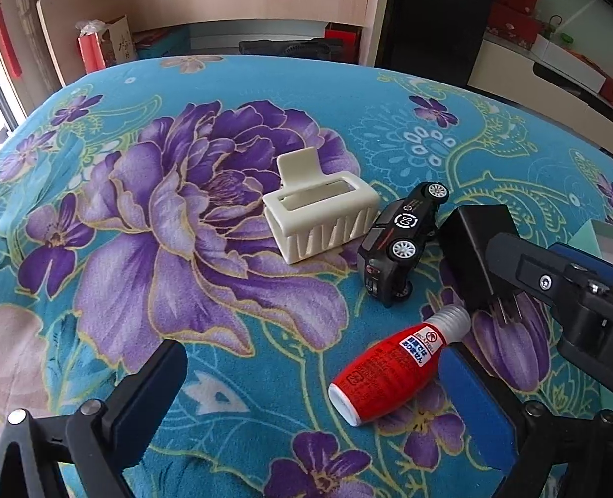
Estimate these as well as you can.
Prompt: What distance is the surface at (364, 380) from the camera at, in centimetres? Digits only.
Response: 10.5

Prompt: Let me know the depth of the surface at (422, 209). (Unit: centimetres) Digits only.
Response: 13.8

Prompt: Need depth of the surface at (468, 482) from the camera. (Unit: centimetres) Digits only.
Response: 9.3

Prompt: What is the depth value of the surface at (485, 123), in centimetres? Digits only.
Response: 23.3

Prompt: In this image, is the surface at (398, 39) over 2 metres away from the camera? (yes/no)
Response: no

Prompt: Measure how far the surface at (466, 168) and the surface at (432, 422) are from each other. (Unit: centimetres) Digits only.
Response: 17.4

